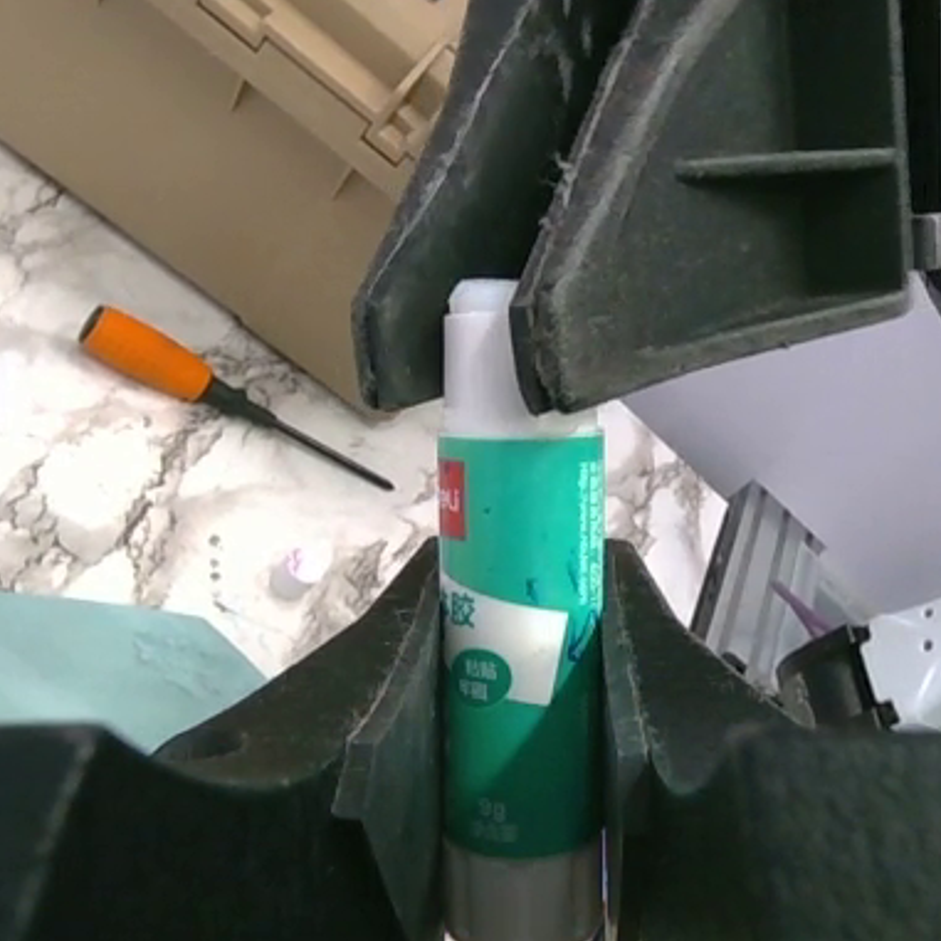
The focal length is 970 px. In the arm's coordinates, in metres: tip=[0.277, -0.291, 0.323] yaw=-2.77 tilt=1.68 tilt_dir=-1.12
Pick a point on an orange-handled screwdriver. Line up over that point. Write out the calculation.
Orange-handled screwdriver: at (151, 354)
Where the gripper would land: (532, 561)
Gap right in the image ≈ -0.054 m
Gap up in the image ≈ 0.297 m
Image right, in the arm's axes = (cos(yaw), sin(yaw)) = (cos(-2.77), sin(-2.77)) = (-0.932, -0.363)
Image up, in the arm's axes = (-sin(yaw), cos(yaw)) = (0.363, -0.932)
Move = gap right × image right + gap up × image up = -0.054 × (-0.932, -0.363) + 0.297 × (0.363, -0.932) = (0.158, -0.257) m
Target = tip + move = (0.277, -0.291) + (0.158, -0.257) = (0.435, -0.548) m
Distance to move = √(0.158² + (-0.257)²) = 0.302 m
Lined up before moving (within 0.02 m)? 0.302 ≥ 0.02, so no
